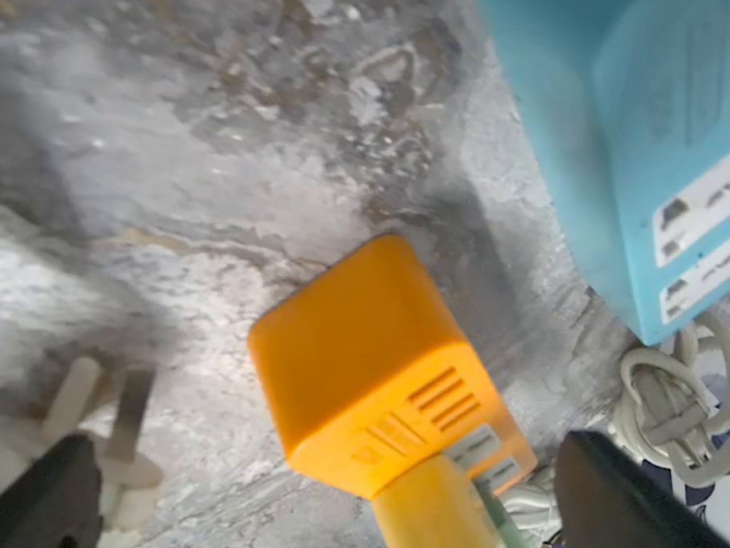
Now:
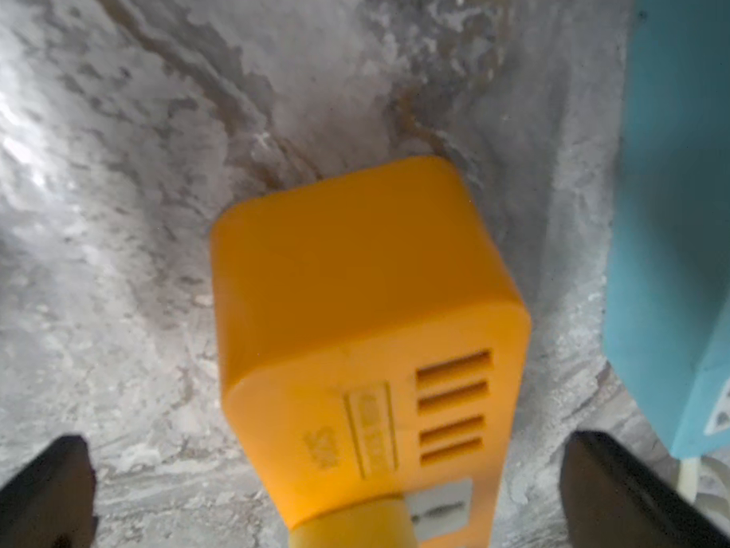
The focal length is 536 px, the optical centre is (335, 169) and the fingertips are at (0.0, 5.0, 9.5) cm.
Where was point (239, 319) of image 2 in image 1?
[280, 409]
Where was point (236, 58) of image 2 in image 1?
[252, 233]
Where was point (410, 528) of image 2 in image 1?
[453, 469]
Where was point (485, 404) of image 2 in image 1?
[469, 388]
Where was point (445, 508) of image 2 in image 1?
[479, 443]
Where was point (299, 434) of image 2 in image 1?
[347, 457]
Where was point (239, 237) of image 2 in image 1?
[267, 347]
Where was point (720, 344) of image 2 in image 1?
[640, 283]
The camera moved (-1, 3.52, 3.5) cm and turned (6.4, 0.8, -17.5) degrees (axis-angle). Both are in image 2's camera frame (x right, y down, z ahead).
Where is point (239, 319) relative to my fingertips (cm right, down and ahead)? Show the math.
Same point in image 1: (280, 409)
Lens distortion: small, but non-square pixels can throw off triangulation
Depth by eye ≈ 8.0 cm
Right of the camera = (x − centre x) × depth ÷ focal length = (239 − 335) × 8.0 ÷ 536 = -1.4 cm
Down from the camera = (y − centre y) × depth ÷ focal length = (319 − 169) × 8.0 ÷ 536 = 2.2 cm
Offset = (right, down, depth) − fingertips = (-1.4, 2.2, 8.0) − (0.0, 5.0, 9.5) = (-1.4, -2.8, -1.5) cm
If I closed now, would that point be between the fingertips? no
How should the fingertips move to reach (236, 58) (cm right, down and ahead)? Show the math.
Same point in image 1: (252, 233)
Lens distortion: small
Corrected for the turn = (252, 233) rotated by (-6.4, -0.8, 17.5) degrees = (218, 264)
Disparity in y = 264 − 58 = 206 px
Pixels from centre = 264 − 169 = 95 px
Depth = (focal length × move down − pixels from centre × move ahead) ÷ disparity = (536 × 3.52 − 95 × 3.5) ÷ 206 = (1886.72 − 332.5) ÷ 206 = 1554.22 ÷ 206 = 7.5 cm
Right of the camera = (x − centre x) × depth ÷ focal length = (236 − 335) × 7.5 ÷ 536 = -1.4 cm
Down from the camera = (y − centre y) × depth ÷ focal length = (58 − 169) × 7.5 ÷ 536 = -1.6 cm
Offset = (right, down, depth) − fingertips = (-1.4, -1.6, 7.5) − (0.0, 5.0, 9.5) = (-1.4, -6.6, -2.0) cm
If I closed now, would that point be between the fingertips? no
